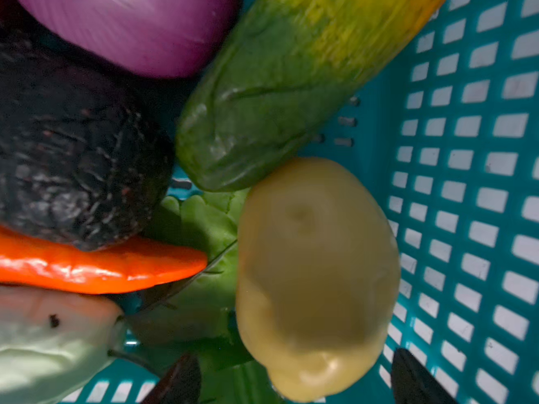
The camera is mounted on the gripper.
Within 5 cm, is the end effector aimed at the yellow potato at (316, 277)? Yes.
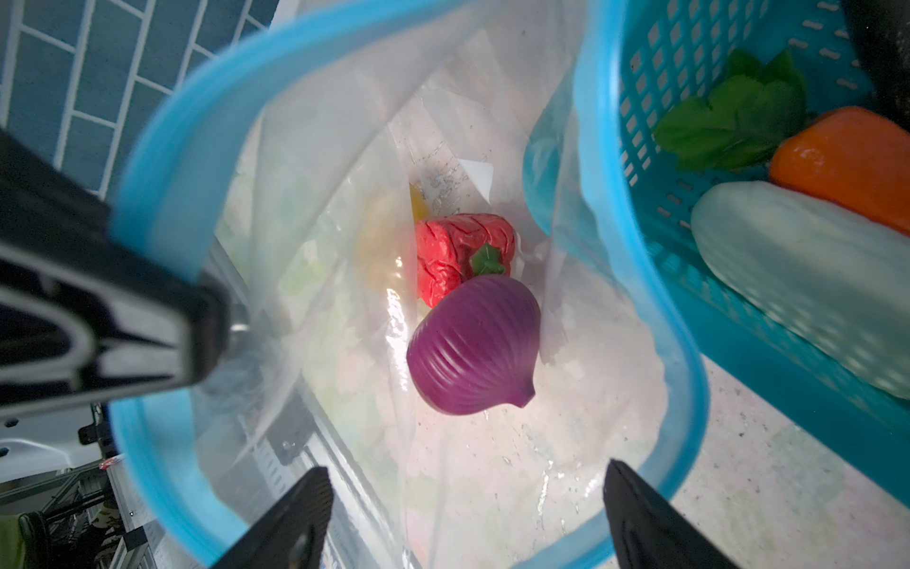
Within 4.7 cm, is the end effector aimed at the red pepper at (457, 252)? Yes.
